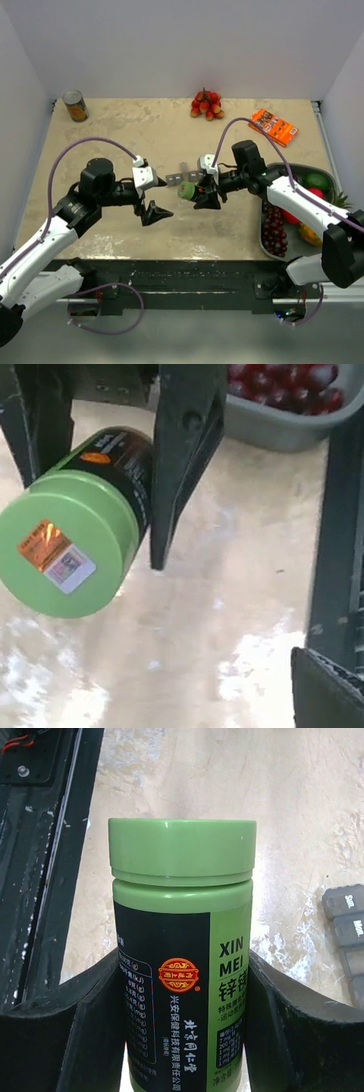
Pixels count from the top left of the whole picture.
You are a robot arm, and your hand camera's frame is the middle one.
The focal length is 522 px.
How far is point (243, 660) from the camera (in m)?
0.390
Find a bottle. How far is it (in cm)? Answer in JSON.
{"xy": [71, 531], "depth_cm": 17.8}
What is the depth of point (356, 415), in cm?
50.6
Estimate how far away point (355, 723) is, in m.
0.099
